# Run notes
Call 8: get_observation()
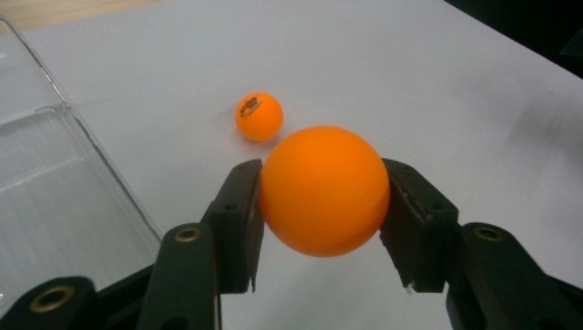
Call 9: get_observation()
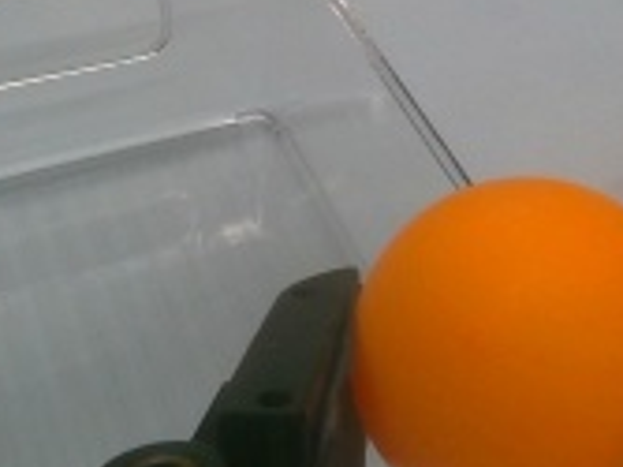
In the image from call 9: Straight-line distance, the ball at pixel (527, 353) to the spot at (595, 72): 29.3cm.
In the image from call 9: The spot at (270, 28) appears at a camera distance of 33.8cm.
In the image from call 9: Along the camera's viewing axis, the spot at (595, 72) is 33.1cm out.
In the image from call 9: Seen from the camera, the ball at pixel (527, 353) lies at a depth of 6.8cm.
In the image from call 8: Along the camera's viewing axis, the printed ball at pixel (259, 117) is 23.2cm out.
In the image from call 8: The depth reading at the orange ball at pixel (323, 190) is 7.0cm.
